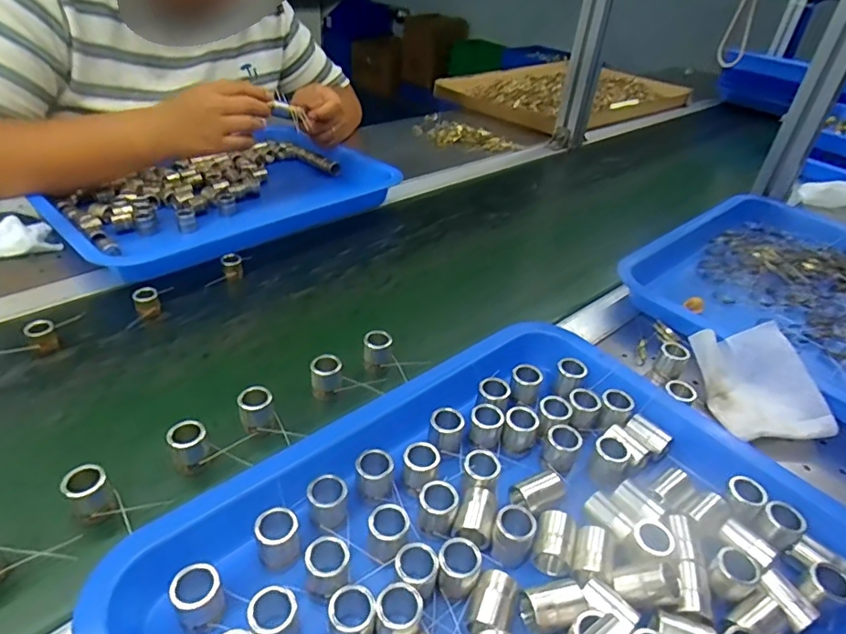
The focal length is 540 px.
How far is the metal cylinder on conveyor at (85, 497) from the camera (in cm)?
32.9
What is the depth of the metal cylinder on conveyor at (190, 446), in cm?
36.5
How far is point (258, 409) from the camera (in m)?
0.386
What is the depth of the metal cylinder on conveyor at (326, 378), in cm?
43.0
